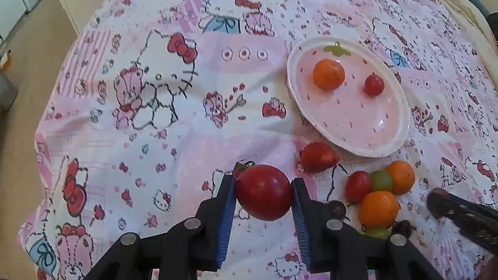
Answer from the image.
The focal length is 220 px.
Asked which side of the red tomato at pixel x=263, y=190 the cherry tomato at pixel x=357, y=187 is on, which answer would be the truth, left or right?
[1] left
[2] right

[2]

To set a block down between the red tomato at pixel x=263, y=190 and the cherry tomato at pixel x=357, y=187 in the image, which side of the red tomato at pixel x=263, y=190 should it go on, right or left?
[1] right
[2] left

[1]

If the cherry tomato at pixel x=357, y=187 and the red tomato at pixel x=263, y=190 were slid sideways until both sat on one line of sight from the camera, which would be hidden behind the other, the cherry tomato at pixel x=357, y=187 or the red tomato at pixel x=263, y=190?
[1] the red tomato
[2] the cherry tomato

[2]

